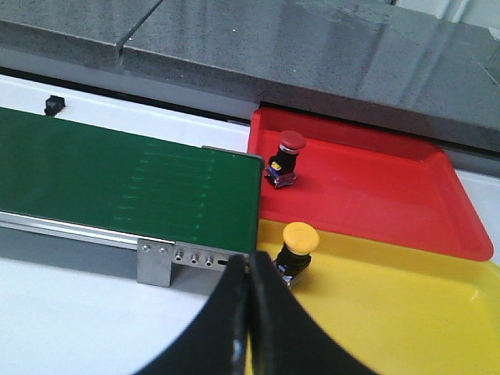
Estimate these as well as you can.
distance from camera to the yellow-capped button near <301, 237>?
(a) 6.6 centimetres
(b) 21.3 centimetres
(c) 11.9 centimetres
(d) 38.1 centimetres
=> (d) 38.1 centimetres
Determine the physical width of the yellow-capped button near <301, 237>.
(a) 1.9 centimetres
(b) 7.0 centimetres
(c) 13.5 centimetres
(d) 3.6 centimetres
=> (d) 3.6 centimetres
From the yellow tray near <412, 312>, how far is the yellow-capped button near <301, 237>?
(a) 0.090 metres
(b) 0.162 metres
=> (b) 0.162 metres
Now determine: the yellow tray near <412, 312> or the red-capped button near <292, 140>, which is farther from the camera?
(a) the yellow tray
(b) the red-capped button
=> (b) the red-capped button
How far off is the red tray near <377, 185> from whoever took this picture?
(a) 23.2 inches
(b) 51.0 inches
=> (a) 23.2 inches
